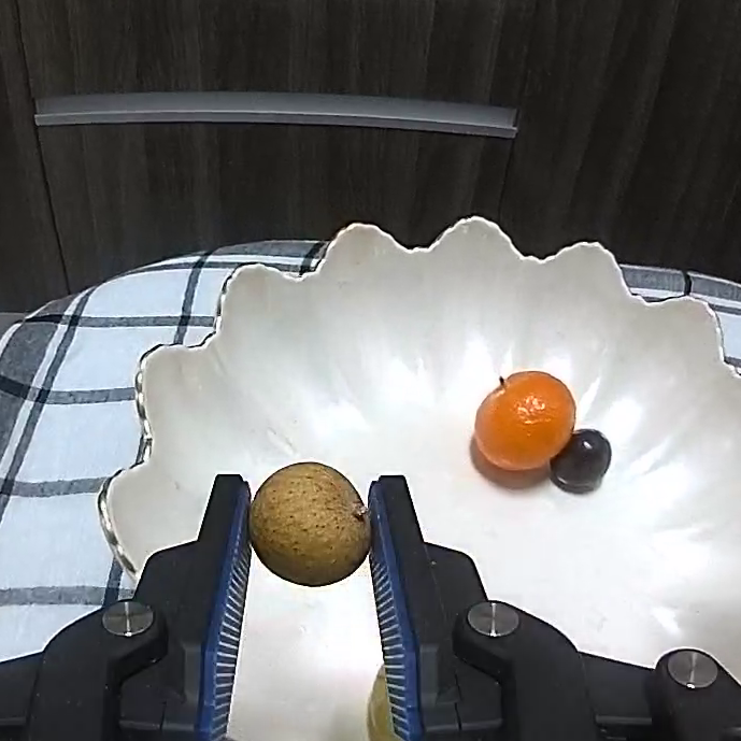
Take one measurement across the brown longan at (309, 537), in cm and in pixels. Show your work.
True span ≈ 2.1 cm
Opposite edges: (309, 462), (309, 586)
Apparent span = 586 − 462 = 124 px
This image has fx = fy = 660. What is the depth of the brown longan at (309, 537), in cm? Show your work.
Depth = focal length × true span ÷ apparent span = 660 × 2.1 ÷ 124 = 11.2 cm
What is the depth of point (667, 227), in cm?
83.1
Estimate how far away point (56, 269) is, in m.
0.894
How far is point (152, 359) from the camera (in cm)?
23.8
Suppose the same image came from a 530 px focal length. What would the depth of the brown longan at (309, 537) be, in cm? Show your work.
Depth = focal length × true span ÷ apparent span = 530 × 2.1 ÷ 124 = 9.0 cm
